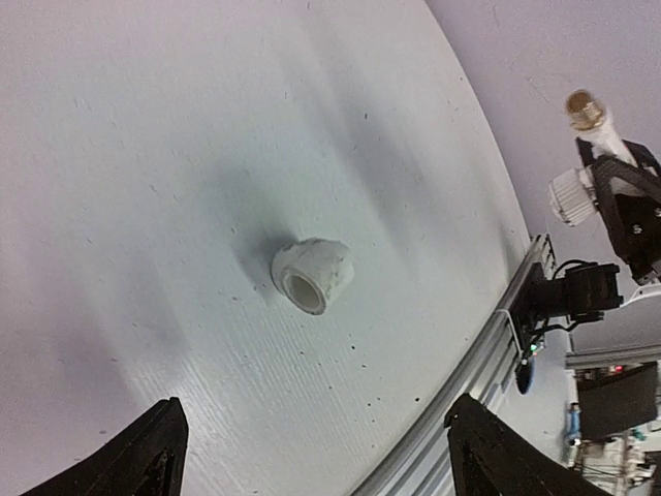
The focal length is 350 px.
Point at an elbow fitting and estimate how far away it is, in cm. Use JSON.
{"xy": [312, 275], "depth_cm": 18.7}
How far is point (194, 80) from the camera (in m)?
0.223
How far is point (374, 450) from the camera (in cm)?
25.5
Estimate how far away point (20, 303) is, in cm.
13.0
